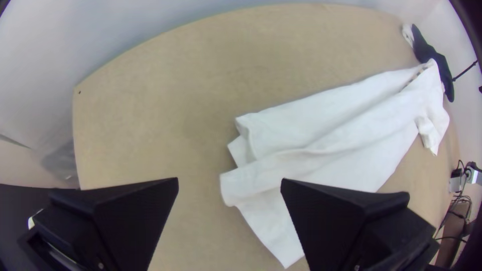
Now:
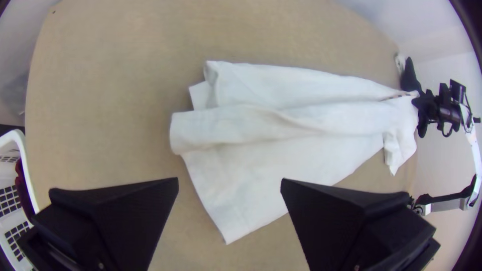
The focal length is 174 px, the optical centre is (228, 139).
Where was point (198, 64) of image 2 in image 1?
[230, 120]
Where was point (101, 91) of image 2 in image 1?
[150, 161]
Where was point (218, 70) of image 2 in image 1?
[247, 124]
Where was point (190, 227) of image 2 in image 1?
[252, 259]
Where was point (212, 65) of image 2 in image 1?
[241, 121]
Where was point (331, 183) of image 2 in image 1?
[375, 188]
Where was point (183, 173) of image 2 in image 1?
[239, 218]
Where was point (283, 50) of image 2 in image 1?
[299, 80]
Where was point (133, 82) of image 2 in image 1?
[177, 149]
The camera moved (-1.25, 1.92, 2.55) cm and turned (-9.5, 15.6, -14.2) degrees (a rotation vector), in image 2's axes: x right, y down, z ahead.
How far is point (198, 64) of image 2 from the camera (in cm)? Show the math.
Same point in image 1: (230, 120)
Lens distortion: too large to triangulate
Depth by eye: about 18.5 cm
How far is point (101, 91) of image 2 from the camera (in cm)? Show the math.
Same point in image 1: (150, 161)
Lens distortion: too large to triangulate
Depth by eye: about 15.4 cm
